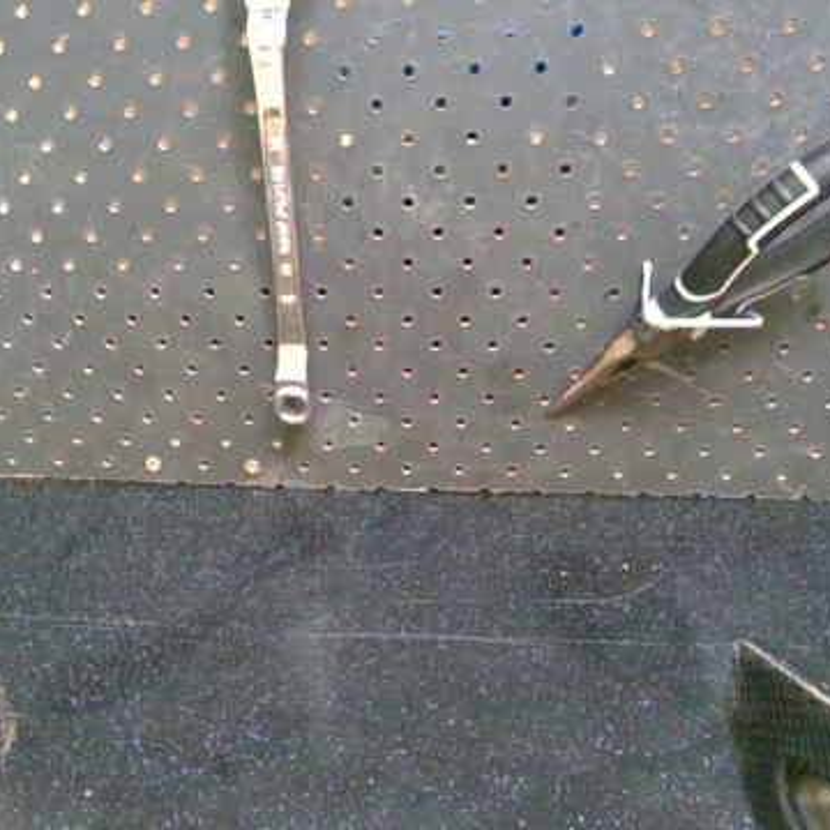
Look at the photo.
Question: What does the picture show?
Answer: A wrench and a pair of dark-handled pliers are against a dark perforated board, above a speckled dark surface.

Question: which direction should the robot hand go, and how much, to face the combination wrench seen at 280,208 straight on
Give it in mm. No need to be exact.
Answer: Left by 46 mm, then up by 11 mm.

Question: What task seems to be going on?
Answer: Handling tools at a pegboard

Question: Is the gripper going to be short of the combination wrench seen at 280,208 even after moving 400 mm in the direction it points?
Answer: No.

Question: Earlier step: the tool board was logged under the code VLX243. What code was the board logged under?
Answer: The board was logged under the code VLX243.

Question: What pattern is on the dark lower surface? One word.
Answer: Speckled

